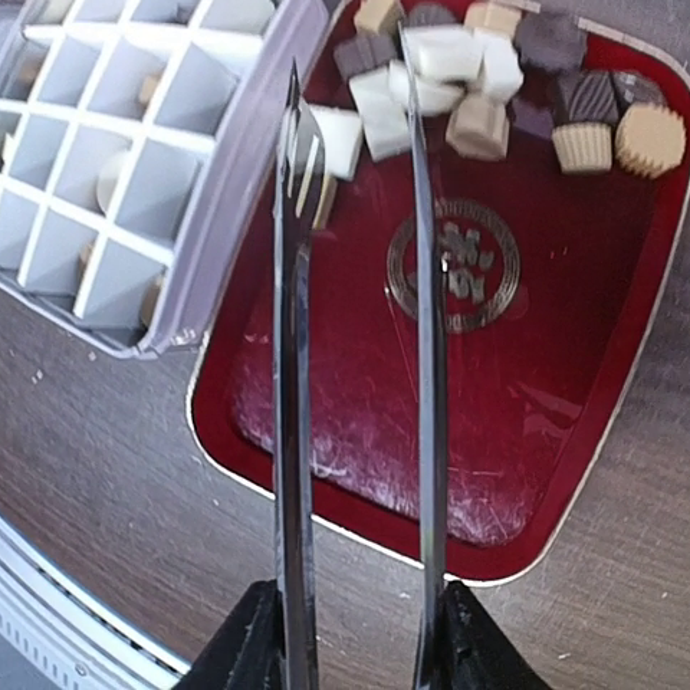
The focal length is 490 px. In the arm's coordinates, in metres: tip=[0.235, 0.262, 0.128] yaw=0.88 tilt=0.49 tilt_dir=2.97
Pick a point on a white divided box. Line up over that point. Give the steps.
White divided box: pixel (95, 143)
Going straight down, the gripper lands at: (358, 602)
Offset right in the picture: about -0.145 m
Offset up in the picture: about 0.153 m
Picture right, in the arm's axes = (cos(yaw), sin(yaw)) = (cos(0.88), sin(0.88)) = (0.637, 0.771)
Picture up, in the arm's axes = (-sin(yaw), cos(yaw)) = (-0.771, 0.637)
Move = offset right * picture right + offset up * picture up = -0.145 * (0.637, 0.771) + 0.153 * (-0.771, 0.637) = (-0.210, -0.014) m
Goal = tip + move = (0.235, 0.262) + (-0.210, -0.014) = (0.025, 0.248) m
Length of the move = sqrt((-0.210)^2 + (-0.014)^2) = 0.210 m
Already lined up (within 0.02 m)? 0.210 >= 0.02, so no
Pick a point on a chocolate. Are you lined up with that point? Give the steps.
Chocolate: pixel (549, 36)
Going straight down, the gripper lands at: (358, 602)
Offset right in the picture: about 0.062 m
Offset up in the picture: about 0.176 m
Picture right, in the arm's axes = (cos(yaw), sin(yaw)) = (cos(0.88), sin(0.88)) = (0.637, 0.771)
Picture up, in the arm's axes = (-sin(yaw), cos(yaw)) = (-0.771, 0.637)
Move = offset right * picture right + offset up * picture up = 0.062 * (0.637, 0.771) + 0.176 * (-0.771, 0.637) = (-0.096, 0.160) m
Goal = tip + move = (0.235, 0.262) + (-0.096, 0.160) = (0.139, 0.422) m
Length of the move = sqrt((-0.096)^2 + 0.160^2) = 0.187 m
Lined up (within 0.02 m)? 0.187 >= 0.02, so no
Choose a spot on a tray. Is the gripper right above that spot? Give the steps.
Tray: pixel (578, 247)
Going straight down, the gripper lands at: (358, 602)
Offset right in the picture: about 0.067 m
Offset up in the picture: about 0.092 m
Picture right, in the arm's axes = (cos(yaw), sin(yaw)) = (cos(0.88), sin(0.88)) = (0.637, 0.771)
Picture up, in the arm's axes = (-sin(yaw), cos(yaw)) = (-0.771, 0.637)
Move = offset right * picture right + offset up * picture up = 0.067 * (0.637, 0.771) + 0.092 * (-0.771, 0.637) = (-0.028, 0.110) m
Goal = tip + move = (0.235, 0.262) + (-0.028, 0.110) = (0.207, 0.372) m
Length of the move = sqrt((-0.028)^2 + 0.110^2) = 0.114 m
Lined up (within 0.02 m)? 0.114 >= 0.02, so no
